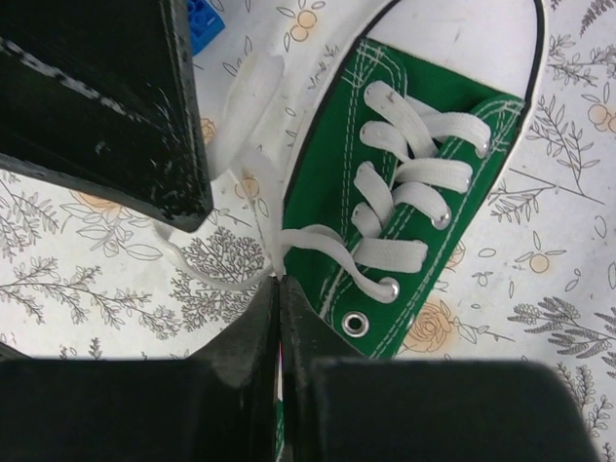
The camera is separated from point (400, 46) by 176 millimetres.
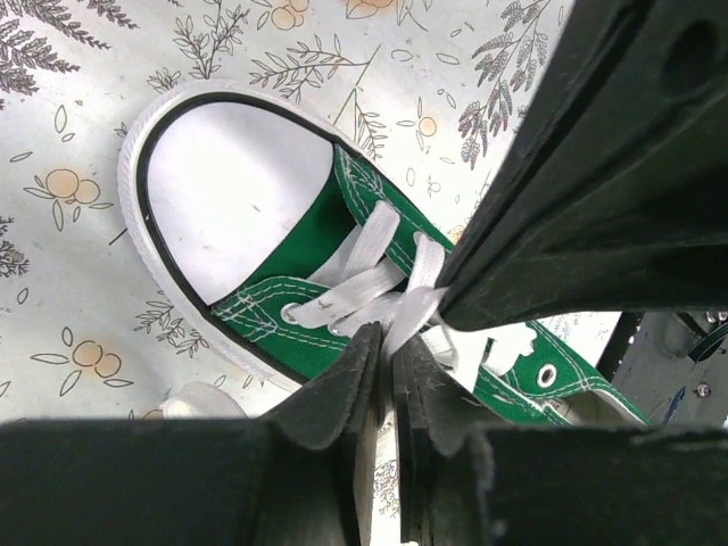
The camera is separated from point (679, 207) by 81 millimetres.
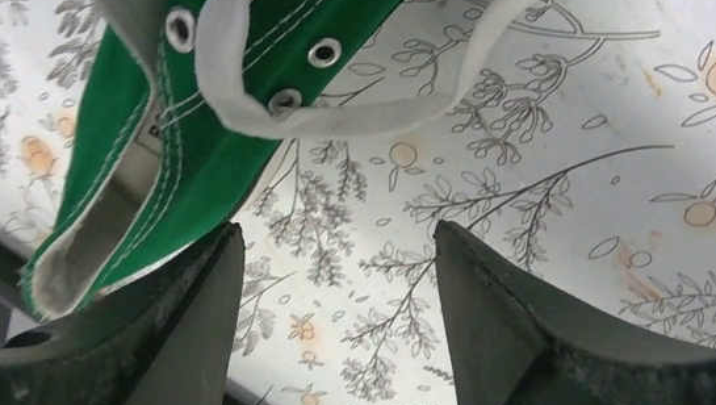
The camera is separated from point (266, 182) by 210 millimetres.
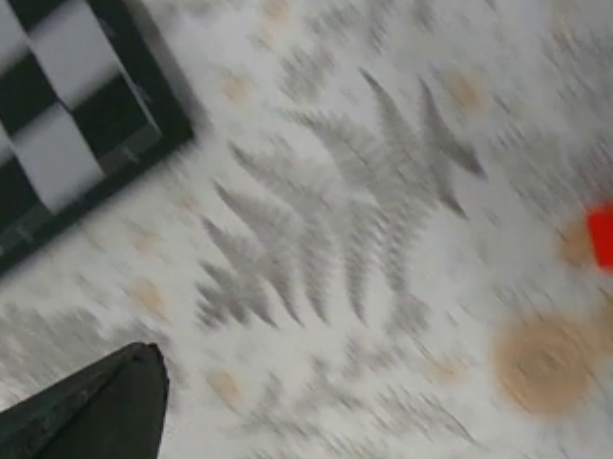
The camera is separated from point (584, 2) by 337 millimetres.
